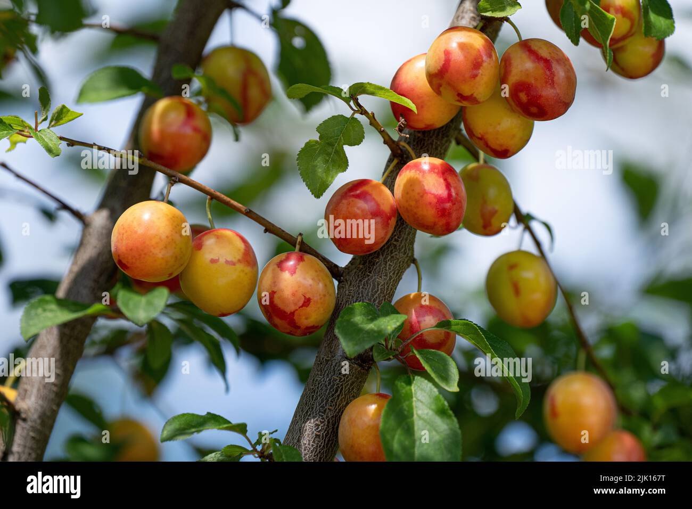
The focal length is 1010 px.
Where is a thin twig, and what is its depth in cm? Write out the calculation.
Position in the image: (209, 193)
Opposite edges: (21, 131), (342, 270)
Span in the image = sqrt((342 - 21)^2 + (270 - 131)^2) = 350 px
Actual span: about 12.7 cm
Depth = focal length * actual span / span in the image = 1010 * 12.7 / 350 = 36.6 cm
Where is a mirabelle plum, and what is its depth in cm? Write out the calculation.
Position in the image: (220, 272)
Opposite edges: (214, 315), (226, 228)
Span in the image = sqrt((226 - 214)^2 + (315 - 228)^2) = 88 px
Actual span: about 3.3 cm
Depth = focal length * actual span / span in the image = 1010 * 3.3 / 88 = 37.9 cm
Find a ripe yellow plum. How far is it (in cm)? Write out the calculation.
Position in the image: (151, 241)
Opposite edges: (115, 260), (187, 222)
Span in the image = sqrt((187 - 115)^2 + (260 - 222)^2) = 81 px
Actual span: about 2.9 cm
Depth = focal length * actual span / span in the image = 1010 * 2.9 / 81 = 36.2 cm
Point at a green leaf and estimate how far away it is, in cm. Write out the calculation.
Position in the image: (493, 352)
Opposite edges: (459, 320), (530, 399)
Span in the image = sqrt((530 - 459)^2 + (399 - 320)^2) = 106 px
Actual span: about 3.8 cm
Depth = focal length * actual span / span in the image = 1010 * 3.8 / 106 = 36.2 cm
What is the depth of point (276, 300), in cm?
36.6
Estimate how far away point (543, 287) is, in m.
0.467
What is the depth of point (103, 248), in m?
0.471
